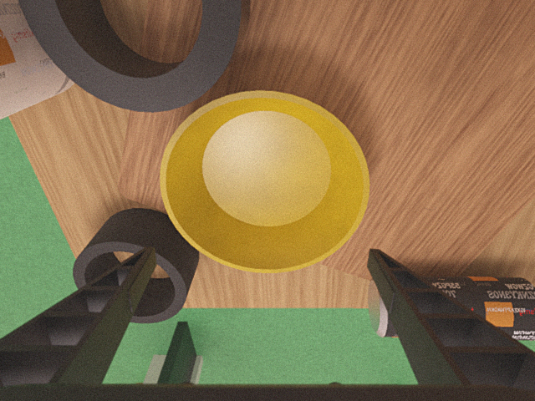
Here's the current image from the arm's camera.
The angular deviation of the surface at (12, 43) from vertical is 0°.
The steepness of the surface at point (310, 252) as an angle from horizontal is 64°.
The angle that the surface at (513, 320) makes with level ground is 27°.
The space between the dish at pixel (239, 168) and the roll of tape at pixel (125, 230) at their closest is 2.1 cm.
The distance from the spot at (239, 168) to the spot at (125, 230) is 10.4 cm.
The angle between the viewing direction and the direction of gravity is 32°.
